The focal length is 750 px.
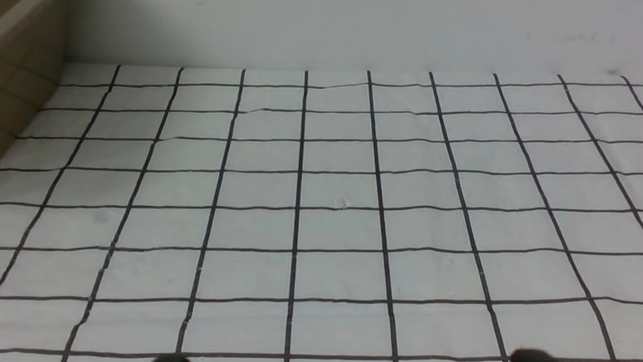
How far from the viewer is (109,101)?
0.552 m

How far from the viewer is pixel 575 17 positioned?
562 mm

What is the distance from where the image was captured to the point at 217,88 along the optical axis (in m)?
0.568

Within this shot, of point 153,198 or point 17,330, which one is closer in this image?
point 17,330

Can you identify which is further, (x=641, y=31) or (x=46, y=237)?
(x=641, y=31)

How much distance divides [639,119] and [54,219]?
0.389 meters

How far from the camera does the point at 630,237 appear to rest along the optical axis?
41.0 centimetres

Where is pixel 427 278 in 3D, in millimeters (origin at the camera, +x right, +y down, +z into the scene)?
(54, 50, 382)

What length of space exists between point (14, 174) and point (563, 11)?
0.397 metres

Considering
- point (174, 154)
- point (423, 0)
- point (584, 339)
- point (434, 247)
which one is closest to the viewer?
point (584, 339)

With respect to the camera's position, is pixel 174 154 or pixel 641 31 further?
pixel 641 31

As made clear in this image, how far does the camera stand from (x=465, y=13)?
56.5 centimetres

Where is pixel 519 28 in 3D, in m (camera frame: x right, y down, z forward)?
(0.148, -0.114, 0.569)

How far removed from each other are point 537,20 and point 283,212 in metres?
0.264

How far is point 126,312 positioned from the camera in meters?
0.360

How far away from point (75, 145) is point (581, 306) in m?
0.327

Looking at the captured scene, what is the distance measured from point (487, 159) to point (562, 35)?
5.94 inches

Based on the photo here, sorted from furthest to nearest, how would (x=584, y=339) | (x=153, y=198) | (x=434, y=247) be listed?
1. (x=153, y=198)
2. (x=434, y=247)
3. (x=584, y=339)

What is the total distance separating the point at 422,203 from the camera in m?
0.438

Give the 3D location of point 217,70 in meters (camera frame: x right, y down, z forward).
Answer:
(-0.081, -0.087, 0.596)

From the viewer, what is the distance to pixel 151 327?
0.352 meters

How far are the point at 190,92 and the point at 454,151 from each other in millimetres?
203

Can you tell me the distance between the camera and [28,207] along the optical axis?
0.435 meters
